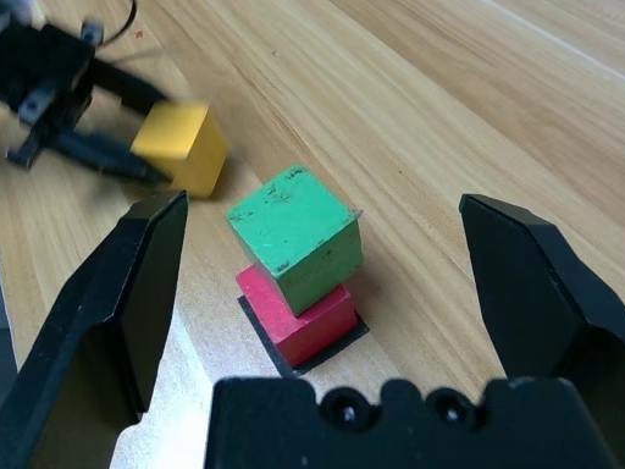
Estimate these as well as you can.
please estimate depth for the green block at pixel (294, 229)
Reply in plain English.
=> Roughly 7.7 in.
I'd like to know the width of the yellow block at pixel (181, 139). Reply in plain English.
=> Roughly 2.2 in.
Does the green block at pixel (294, 229) surpass 0.72 in in width? (Y/N)
=> Y
Which object lies further away from the lens, the red block at pixel (299, 337) or the yellow block at pixel (181, 139)? Reply in plain English.
=> I'd go with the yellow block.
